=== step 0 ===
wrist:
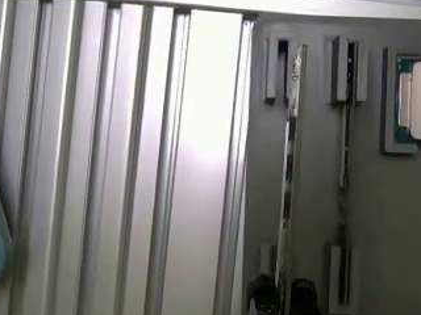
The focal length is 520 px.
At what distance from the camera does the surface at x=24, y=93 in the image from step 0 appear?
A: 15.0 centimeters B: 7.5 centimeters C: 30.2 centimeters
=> C: 30.2 centimeters
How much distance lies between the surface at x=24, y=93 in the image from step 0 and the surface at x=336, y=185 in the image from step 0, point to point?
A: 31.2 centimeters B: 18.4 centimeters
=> B: 18.4 centimeters
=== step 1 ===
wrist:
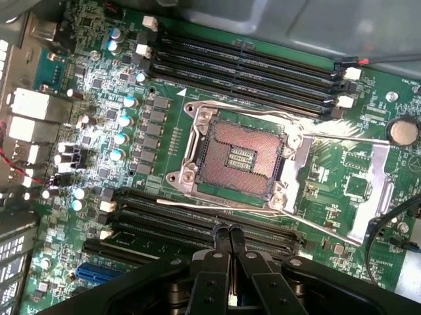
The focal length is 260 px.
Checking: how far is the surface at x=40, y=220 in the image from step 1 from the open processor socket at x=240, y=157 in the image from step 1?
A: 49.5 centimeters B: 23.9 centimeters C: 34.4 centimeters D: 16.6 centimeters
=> D: 16.6 centimeters
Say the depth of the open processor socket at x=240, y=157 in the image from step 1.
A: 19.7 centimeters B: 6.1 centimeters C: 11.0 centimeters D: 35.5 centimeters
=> A: 19.7 centimeters
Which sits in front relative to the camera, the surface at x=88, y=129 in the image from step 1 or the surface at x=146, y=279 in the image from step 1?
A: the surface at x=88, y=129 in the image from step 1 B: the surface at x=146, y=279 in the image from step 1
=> B: the surface at x=146, y=279 in the image from step 1
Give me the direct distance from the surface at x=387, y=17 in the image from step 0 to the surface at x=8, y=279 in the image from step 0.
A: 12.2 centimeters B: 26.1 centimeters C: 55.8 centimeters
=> B: 26.1 centimeters
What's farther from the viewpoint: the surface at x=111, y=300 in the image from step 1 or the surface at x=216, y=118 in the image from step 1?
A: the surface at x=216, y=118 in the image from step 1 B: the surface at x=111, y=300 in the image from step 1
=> A: the surface at x=216, y=118 in the image from step 1
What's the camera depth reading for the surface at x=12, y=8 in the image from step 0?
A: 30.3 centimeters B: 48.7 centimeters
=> A: 30.3 centimeters
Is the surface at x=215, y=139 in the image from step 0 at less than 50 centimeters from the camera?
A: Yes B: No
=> A: Yes
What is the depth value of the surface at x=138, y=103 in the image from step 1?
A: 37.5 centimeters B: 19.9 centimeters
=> B: 19.9 centimeters
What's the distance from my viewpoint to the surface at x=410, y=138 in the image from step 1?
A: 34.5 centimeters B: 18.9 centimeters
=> B: 18.9 centimeters
